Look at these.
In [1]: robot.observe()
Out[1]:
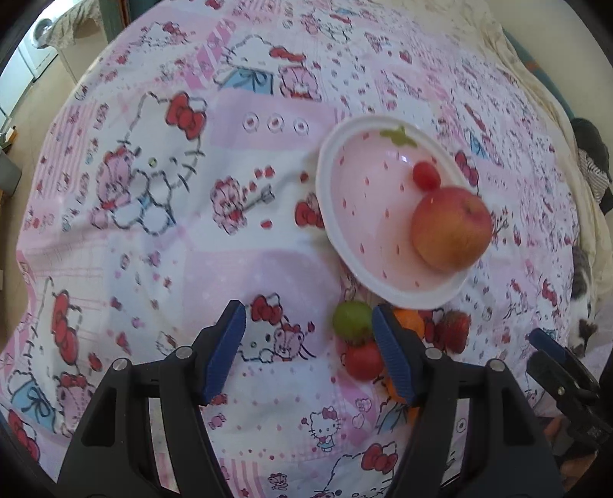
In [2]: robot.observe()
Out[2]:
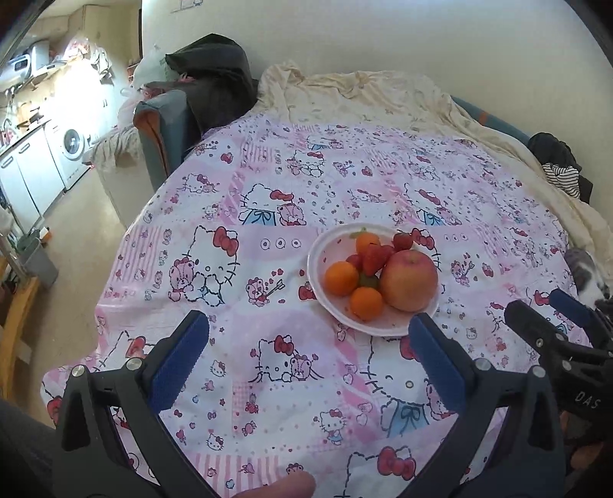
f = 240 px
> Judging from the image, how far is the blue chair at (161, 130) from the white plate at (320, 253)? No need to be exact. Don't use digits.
Forty-two centimetres
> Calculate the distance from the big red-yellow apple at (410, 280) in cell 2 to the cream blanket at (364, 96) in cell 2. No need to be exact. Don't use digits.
One hundred thirty-one centimetres
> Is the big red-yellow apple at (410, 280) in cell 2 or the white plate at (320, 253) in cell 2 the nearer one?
The big red-yellow apple
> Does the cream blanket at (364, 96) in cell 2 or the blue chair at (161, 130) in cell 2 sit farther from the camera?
The cream blanket
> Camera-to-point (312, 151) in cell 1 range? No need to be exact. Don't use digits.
Nineteen centimetres
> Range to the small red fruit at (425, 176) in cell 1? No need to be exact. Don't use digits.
Twenty-two centimetres
